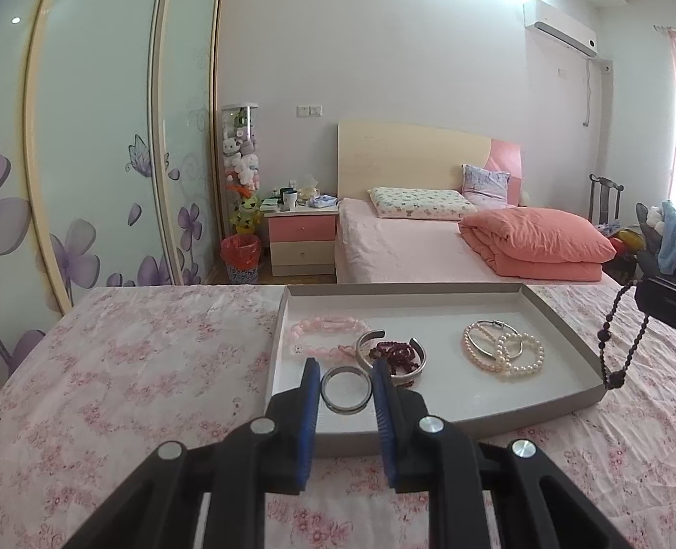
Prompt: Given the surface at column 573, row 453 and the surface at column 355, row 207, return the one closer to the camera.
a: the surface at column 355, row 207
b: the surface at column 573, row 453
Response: b: the surface at column 573, row 453

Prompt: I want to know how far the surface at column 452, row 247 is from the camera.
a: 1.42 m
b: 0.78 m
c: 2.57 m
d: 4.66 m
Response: a: 1.42 m

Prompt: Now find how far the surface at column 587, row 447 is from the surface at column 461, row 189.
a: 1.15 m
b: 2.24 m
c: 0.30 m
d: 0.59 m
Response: b: 2.24 m

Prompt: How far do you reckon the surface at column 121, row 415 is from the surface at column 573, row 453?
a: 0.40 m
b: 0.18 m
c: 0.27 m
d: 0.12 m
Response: a: 0.40 m

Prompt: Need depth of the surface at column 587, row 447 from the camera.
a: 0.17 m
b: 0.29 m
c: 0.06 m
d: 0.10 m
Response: a: 0.17 m

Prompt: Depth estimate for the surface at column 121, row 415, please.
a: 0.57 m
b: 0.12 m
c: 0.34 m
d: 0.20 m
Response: d: 0.20 m

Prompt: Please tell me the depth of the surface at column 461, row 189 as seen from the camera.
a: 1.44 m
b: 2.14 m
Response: b: 2.14 m

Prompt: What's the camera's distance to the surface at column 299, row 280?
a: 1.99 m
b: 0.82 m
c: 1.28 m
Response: a: 1.99 m

